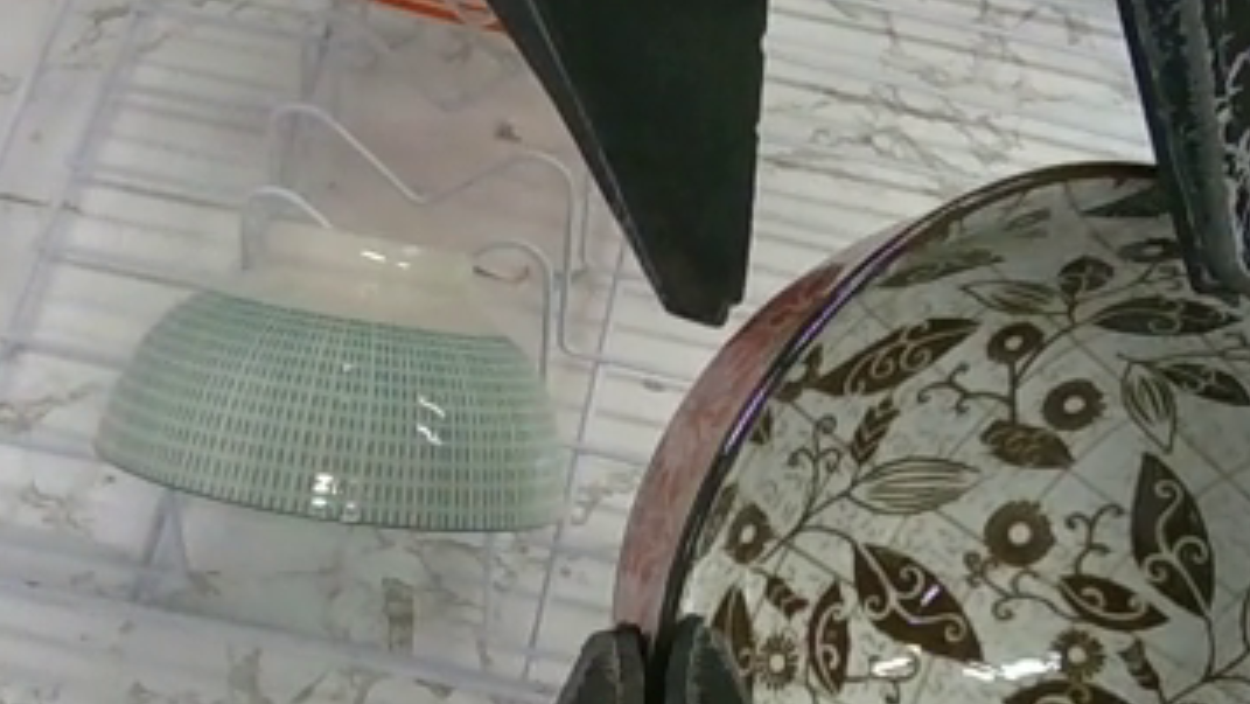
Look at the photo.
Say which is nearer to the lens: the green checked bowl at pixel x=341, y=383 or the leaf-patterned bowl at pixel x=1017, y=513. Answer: The leaf-patterned bowl
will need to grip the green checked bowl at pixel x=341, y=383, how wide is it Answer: 92 millimetres
